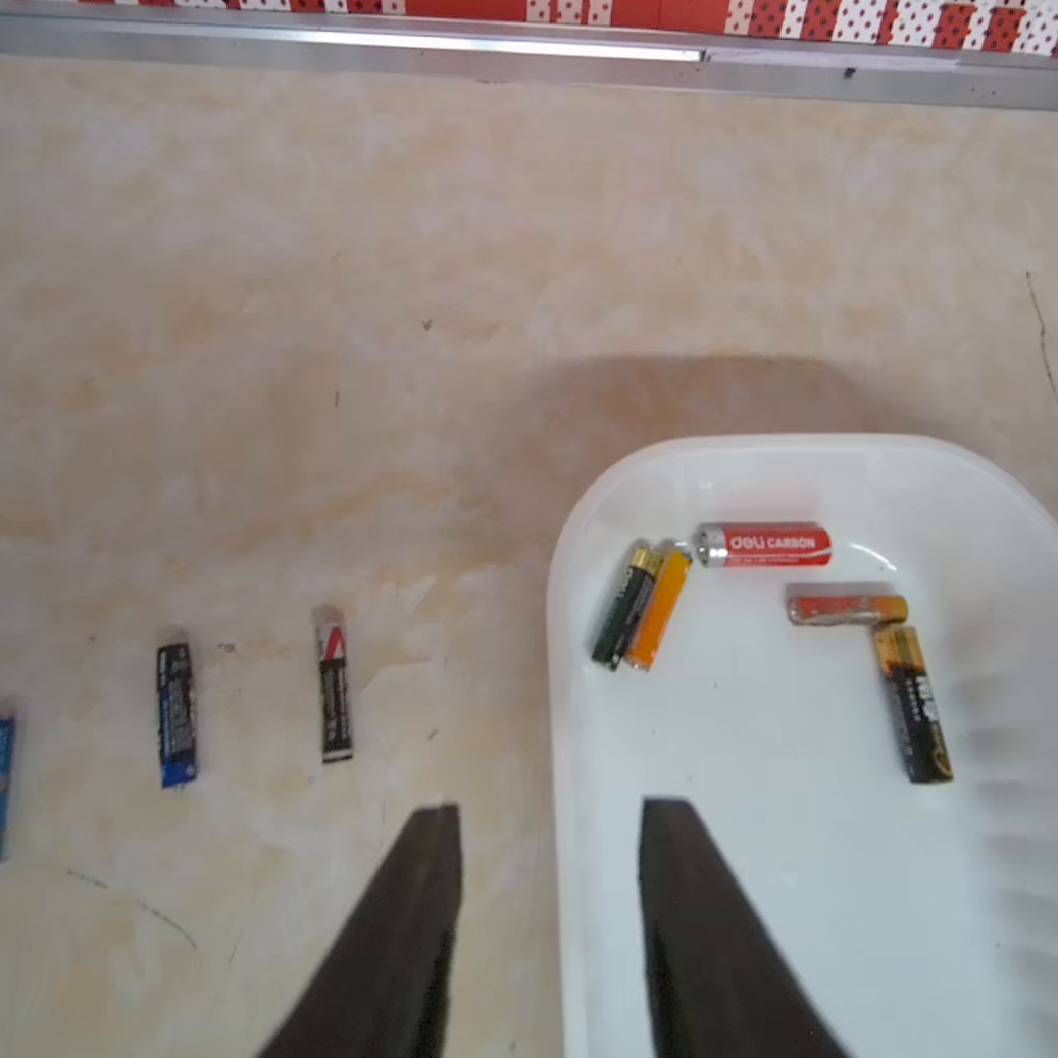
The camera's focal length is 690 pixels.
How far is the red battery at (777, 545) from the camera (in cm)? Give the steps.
Real size ≈ 5.3 cm
Opposite edges: (689, 545), (832, 545)
Apparent size = 832 - 689 = 143 px
Depth = focal length × real size / apparent size = 690 × 5.3 / 143 = 25.6 cm
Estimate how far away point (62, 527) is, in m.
0.255
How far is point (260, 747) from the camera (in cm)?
23.5
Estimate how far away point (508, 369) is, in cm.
29.5
